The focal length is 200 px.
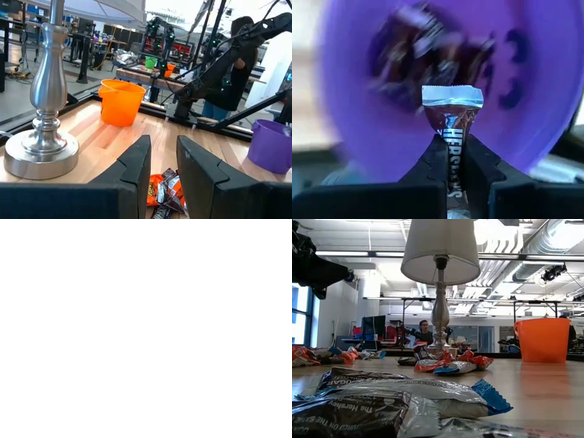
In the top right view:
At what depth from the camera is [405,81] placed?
185 millimetres

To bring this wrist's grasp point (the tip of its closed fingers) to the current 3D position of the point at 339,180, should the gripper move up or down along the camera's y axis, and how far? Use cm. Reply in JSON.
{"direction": "down", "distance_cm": 5.7}

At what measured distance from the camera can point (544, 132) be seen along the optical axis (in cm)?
14.3

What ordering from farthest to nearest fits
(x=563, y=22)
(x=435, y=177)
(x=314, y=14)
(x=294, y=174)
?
(x=294, y=174)
(x=314, y=14)
(x=563, y=22)
(x=435, y=177)

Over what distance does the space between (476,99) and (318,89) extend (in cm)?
15.8

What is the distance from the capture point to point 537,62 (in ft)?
0.467

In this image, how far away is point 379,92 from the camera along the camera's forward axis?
186mm

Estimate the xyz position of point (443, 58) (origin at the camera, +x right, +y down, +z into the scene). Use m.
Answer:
(0.005, -0.047, 0.180)

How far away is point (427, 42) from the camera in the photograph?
0.176 m

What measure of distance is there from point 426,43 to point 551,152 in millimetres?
183

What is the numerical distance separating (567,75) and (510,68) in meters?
0.048

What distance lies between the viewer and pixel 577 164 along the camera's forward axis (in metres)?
0.196

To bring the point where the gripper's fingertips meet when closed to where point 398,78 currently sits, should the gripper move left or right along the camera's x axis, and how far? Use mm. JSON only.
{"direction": "left", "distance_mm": 48}

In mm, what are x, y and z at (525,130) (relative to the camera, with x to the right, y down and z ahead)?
(67, 16, 149)

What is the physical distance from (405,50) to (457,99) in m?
0.103

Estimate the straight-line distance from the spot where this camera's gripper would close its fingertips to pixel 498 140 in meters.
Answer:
0.062

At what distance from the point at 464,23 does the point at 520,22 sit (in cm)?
5.9

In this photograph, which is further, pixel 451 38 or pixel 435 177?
pixel 451 38

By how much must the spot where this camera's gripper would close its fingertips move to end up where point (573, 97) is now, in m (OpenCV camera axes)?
(0.077, -0.027, 0.018)

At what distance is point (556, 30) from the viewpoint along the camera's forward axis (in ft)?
0.404

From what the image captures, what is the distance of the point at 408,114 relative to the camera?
0.196m

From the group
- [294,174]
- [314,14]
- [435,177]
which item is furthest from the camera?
[294,174]

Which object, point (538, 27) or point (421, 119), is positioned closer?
point (538, 27)

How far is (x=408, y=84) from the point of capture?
0.186m

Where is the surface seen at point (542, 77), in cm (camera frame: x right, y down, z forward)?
(7.5, -2.3, 14.1)

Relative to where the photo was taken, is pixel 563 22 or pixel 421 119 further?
pixel 421 119

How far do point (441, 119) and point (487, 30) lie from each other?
11.7cm
